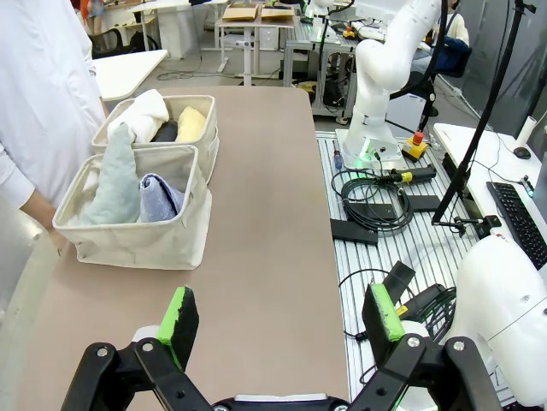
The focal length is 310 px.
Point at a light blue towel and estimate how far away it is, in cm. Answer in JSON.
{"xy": [162, 200], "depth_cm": 47.4}
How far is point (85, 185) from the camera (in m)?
0.620
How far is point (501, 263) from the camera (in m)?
0.304
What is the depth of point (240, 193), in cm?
72.0
